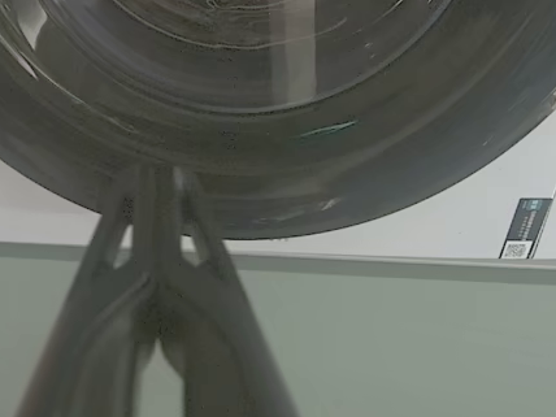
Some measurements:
**Question:** What's the camera's distance to point (430, 246)? Report lengths in centimetres.
**Answer:** Approx. 57.9 cm

**Question:** Looking at this photo, what's the depth of point (322, 304)? Report lengths in centimetres.
**Answer:** Approx. 64.5 cm

**Question:** Point (283, 152) — depth? Report lengths in centimetres.
**Answer:** Approx. 48.4 cm

**Question:** Which one is less deep in the scene, point (147, 95) or point (464, 230)?
**Answer:** Point (147, 95)

**Question:** Which sits closer to the camera, point (111, 129) or point (295, 278), in this frame?
**Answer:** Point (111, 129)

**Question:** How much is the distance from point (322, 304) to point (111, 129)? Report lengths in centimetres.
**Answer:** Approx. 28.9 cm

**Question:** Not the pixel distance, the real one: how far is point (295, 278) from point (464, 230)? Report lengths in centimetres.
**Answer:** Approx. 15.7 cm

